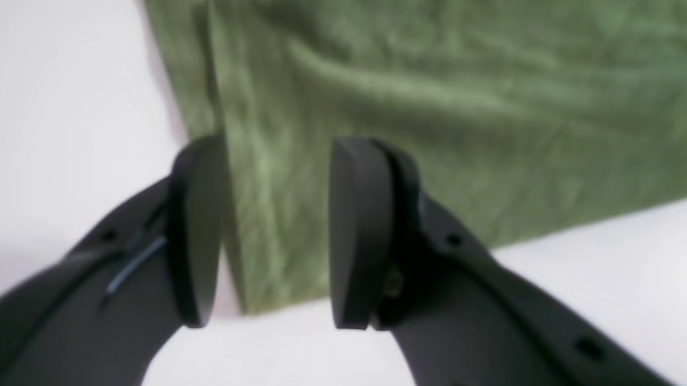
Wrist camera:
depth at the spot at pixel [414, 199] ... 0.09 m
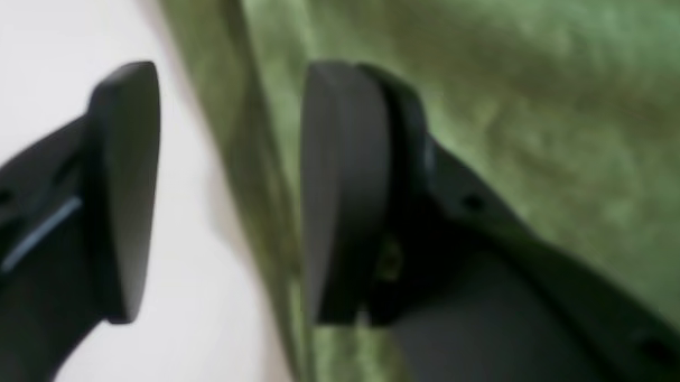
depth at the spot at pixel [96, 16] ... 0.17 m
